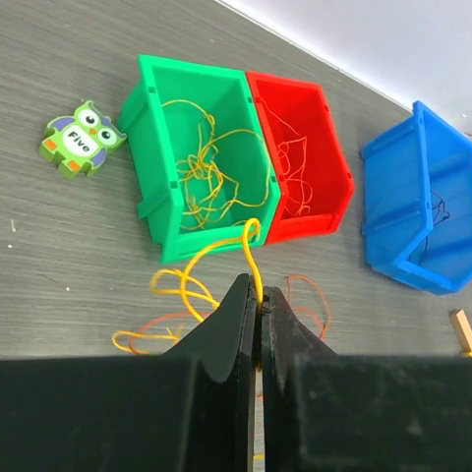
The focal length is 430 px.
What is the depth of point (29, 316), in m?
0.33
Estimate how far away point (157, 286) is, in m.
0.41
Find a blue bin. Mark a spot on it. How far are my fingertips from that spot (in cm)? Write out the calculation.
Where the fingertips would meet: pixel (258, 289), depth ≈ 14.9 cm
Blue bin: pixel (425, 226), depth ≈ 52.1 cm
Ahead = object depth − fingertip depth = 52.1 − 14.9 = 37.2 cm
Right of the fingertips ≈ 19.7 cm
Down from the fingertips ≈ -3.1 cm
Total distance = √(ahead² + right² + down²) = √(37.2² + 19.7² + (-3.1)²) = 42.2 cm
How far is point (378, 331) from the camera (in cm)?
57.7
